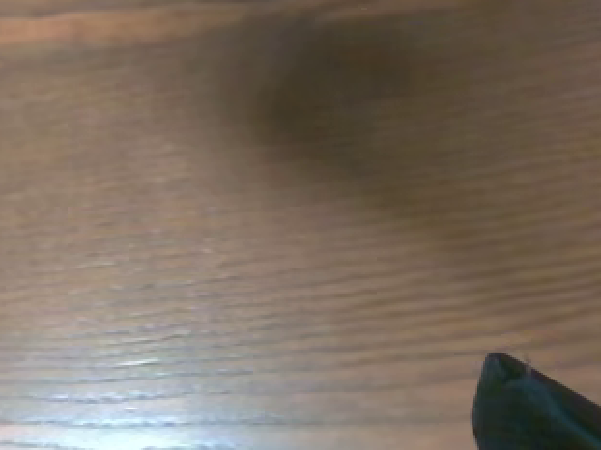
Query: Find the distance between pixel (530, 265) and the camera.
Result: 10.3 in from the camera.
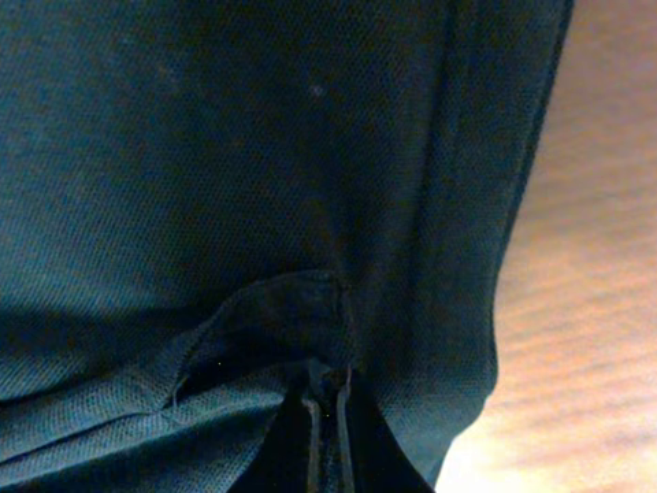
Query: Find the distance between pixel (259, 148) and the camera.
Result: 3.6 in from the camera.
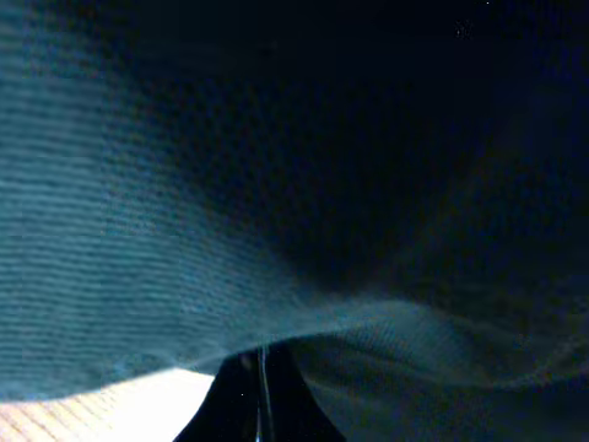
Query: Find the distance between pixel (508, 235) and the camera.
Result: 3.4 in from the camera.
